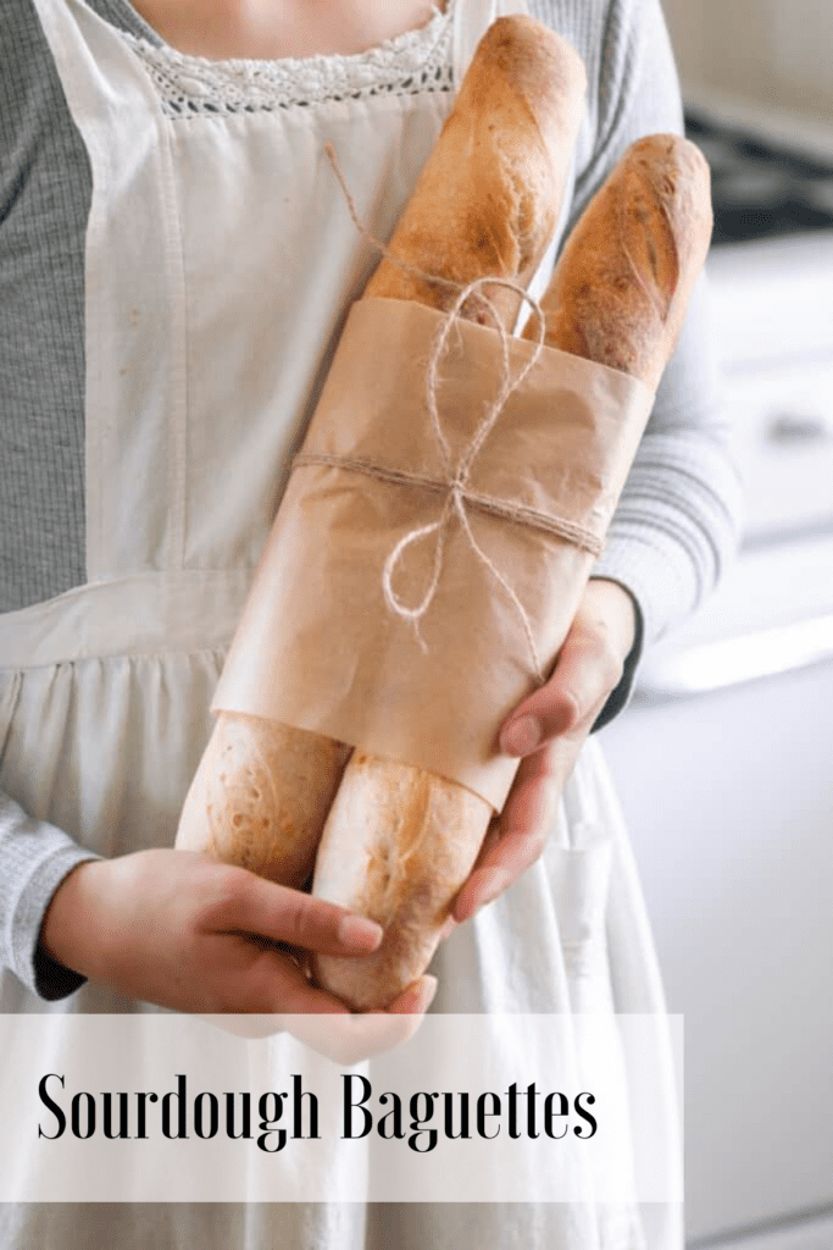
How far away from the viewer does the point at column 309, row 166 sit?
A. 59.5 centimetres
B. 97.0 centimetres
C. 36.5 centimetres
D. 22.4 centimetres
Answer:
B
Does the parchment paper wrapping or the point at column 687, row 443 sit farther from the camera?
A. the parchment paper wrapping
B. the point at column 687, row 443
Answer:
B
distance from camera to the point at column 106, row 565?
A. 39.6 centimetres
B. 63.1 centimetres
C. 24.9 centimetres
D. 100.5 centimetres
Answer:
D
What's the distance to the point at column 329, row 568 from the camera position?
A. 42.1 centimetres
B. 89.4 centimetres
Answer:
B
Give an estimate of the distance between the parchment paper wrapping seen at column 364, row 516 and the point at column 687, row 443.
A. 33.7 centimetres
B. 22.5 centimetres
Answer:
A
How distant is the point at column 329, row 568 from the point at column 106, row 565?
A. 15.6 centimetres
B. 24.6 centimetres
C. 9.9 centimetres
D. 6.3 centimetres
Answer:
A
